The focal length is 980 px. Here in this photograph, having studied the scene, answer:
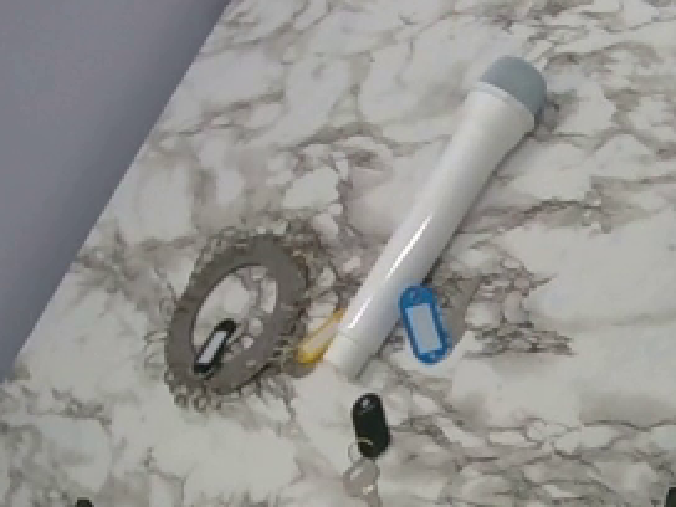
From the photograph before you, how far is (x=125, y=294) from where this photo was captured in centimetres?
85.9

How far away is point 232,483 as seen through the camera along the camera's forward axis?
656 millimetres

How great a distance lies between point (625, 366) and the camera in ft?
1.71

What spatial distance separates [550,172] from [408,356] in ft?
0.49

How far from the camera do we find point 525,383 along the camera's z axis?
554mm

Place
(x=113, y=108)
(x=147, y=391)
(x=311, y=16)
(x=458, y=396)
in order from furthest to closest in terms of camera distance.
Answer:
(x=113, y=108), (x=311, y=16), (x=147, y=391), (x=458, y=396)

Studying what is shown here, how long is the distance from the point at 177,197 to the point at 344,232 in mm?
221

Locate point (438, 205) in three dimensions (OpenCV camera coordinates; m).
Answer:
(0.065, -0.030, 0.633)

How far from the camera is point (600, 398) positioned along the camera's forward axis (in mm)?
519

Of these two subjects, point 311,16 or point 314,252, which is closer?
point 314,252

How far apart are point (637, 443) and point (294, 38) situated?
54.4cm

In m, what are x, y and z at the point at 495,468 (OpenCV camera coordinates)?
(0.089, 0.121, 0.535)

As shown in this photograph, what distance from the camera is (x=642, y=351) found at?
0.52 meters

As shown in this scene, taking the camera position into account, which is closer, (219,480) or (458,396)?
(458,396)

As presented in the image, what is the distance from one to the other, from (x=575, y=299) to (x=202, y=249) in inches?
14.11

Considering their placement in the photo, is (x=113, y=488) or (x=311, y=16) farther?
(x=311, y=16)

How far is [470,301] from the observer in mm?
614

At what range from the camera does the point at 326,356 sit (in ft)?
2.07

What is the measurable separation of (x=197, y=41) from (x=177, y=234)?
0.28 m

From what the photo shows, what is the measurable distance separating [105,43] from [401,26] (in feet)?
1.04

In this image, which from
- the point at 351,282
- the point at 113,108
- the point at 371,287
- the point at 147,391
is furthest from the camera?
the point at 113,108

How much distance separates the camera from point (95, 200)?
991 mm

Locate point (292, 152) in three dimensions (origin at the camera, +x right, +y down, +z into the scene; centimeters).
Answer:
(-3.6, -7.9, 81.7)
